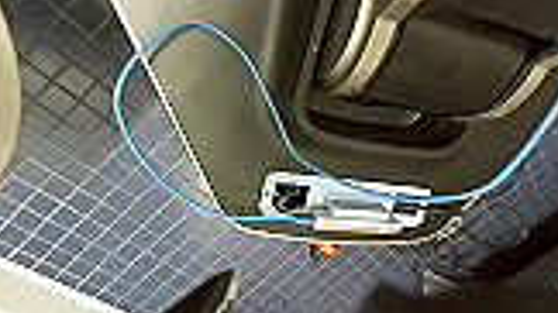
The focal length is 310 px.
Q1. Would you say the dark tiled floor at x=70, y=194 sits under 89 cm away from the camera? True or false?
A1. True.

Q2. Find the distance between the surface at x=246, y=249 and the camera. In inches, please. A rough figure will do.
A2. 31 in.

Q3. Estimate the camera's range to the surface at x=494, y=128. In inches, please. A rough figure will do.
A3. 15 in.

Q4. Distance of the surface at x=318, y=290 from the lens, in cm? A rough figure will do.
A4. 91 cm.

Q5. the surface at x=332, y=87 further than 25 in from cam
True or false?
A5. False.

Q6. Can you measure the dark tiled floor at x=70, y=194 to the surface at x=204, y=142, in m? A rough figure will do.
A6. 0.47 m.

